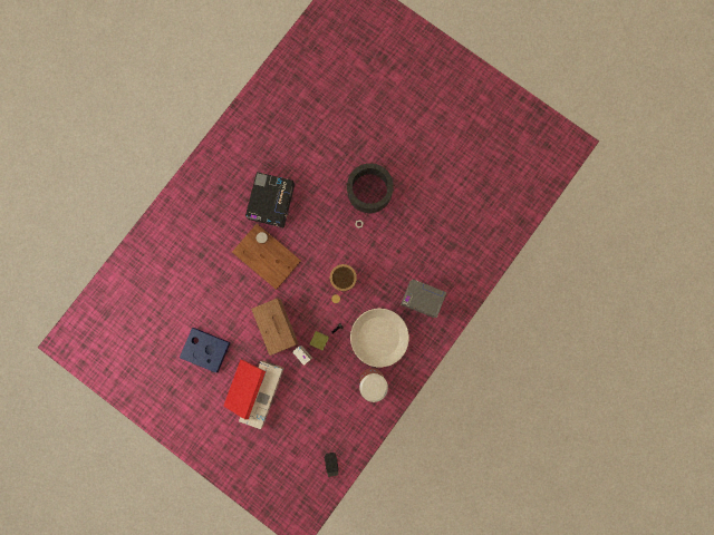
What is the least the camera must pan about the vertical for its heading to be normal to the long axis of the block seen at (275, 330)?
68°.
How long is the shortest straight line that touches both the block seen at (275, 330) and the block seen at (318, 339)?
0.025 m.
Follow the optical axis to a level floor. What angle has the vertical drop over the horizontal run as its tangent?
84°.
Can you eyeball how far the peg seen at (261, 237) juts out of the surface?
0.017 m.
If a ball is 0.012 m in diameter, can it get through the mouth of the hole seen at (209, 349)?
Yes.
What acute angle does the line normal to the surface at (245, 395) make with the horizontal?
50°.
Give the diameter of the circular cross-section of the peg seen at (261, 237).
0.023 m.
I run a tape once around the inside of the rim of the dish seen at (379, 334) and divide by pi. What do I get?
0.119 m.
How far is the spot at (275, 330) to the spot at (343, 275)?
0.187 m.
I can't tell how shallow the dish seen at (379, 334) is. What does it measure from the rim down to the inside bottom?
0.022 m.
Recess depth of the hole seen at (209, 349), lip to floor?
0.008 m.
